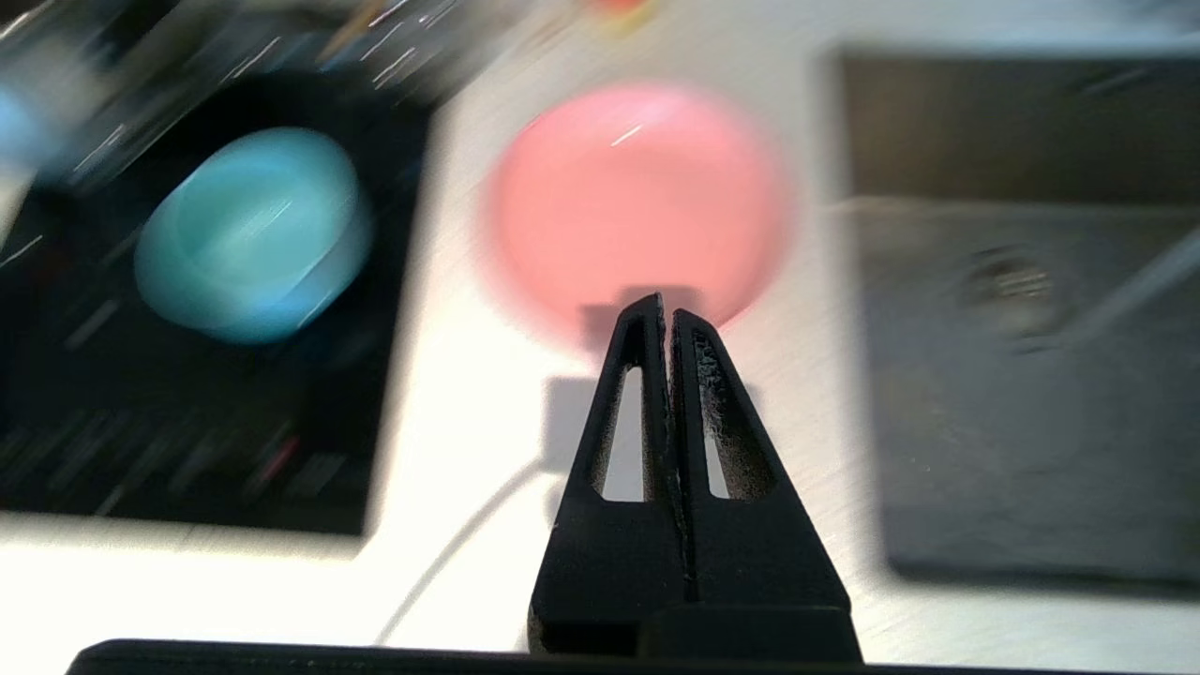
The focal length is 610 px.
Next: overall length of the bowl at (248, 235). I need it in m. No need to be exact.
~0.17 m
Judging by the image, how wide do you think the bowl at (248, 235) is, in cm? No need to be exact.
~11 cm
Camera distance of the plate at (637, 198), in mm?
~430 mm
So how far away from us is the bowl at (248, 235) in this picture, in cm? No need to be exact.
~38 cm
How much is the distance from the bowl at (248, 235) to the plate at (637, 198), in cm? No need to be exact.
~25 cm
